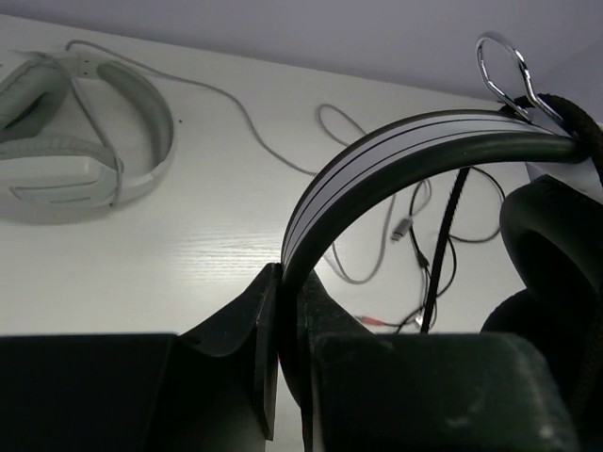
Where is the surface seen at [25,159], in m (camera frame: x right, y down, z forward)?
(-0.265, -0.068, 0.347)

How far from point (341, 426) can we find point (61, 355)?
2.6cm

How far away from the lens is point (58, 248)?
1.352 feet

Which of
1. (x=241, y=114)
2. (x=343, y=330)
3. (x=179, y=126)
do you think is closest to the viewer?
(x=343, y=330)

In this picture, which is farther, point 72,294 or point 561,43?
point 561,43

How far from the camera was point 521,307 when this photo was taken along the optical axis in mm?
184

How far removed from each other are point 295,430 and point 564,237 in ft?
1.38

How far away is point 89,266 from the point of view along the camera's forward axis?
419mm

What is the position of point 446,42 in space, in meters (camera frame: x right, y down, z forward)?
(0.239, -0.318, 0.616)

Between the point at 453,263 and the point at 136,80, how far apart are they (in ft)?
1.80

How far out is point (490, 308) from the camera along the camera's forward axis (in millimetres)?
624

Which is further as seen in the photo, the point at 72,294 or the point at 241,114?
the point at 241,114

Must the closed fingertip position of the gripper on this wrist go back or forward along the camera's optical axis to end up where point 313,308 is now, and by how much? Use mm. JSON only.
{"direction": "back", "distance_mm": 55}

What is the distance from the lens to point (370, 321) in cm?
53.4

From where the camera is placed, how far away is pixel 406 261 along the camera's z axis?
58.7 centimetres

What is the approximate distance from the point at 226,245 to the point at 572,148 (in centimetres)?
42.7

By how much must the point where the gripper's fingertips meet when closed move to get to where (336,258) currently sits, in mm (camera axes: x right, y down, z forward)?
(53, 23, 391)

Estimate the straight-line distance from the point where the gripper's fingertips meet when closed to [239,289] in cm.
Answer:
34.1

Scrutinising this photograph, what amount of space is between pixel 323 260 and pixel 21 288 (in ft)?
1.18

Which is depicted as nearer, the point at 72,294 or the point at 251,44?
the point at 72,294

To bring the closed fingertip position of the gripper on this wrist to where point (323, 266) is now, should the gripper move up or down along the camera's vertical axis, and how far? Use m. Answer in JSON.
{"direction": "down", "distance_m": 0.035}

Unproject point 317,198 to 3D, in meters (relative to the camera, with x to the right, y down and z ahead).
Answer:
(0.004, -0.011, 0.118)

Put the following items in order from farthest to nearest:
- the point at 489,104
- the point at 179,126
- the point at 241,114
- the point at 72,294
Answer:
the point at 489,104, the point at 241,114, the point at 179,126, the point at 72,294

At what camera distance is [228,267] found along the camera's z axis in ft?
1.57

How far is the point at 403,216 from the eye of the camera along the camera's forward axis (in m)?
0.61

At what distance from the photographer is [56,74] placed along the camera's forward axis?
392 mm

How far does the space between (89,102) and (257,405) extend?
20.10 inches
